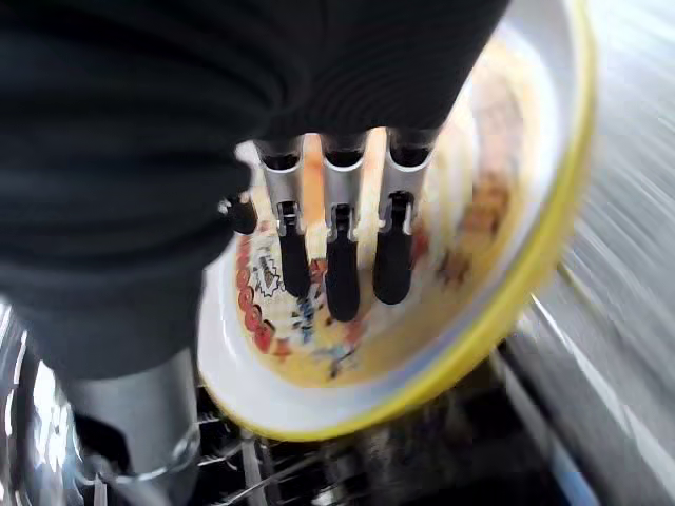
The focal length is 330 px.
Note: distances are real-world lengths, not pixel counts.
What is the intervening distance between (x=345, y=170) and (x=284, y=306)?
0.326ft

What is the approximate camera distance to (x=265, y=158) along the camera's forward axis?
116 mm

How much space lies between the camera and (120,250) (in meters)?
0.051

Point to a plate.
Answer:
(497, 253)

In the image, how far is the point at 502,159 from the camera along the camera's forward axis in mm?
142

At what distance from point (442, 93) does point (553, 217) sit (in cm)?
6.3

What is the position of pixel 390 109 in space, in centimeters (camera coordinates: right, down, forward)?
(1.5, -3.6, 7.4)

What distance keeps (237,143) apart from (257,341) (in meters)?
0.140

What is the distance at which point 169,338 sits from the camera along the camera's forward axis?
0.067 metres

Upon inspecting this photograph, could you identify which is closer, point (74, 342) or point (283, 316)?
point (74, 342)

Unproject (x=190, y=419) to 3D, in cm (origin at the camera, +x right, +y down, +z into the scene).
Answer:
(-3.2, 3.7, 8.2)

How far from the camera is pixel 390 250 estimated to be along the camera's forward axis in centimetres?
13.3

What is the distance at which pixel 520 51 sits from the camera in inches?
5.40

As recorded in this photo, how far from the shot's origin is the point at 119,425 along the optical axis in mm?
73

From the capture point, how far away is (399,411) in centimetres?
12.4

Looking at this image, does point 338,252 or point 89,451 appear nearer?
point 89,451

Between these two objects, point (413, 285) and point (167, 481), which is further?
point (413, 285)
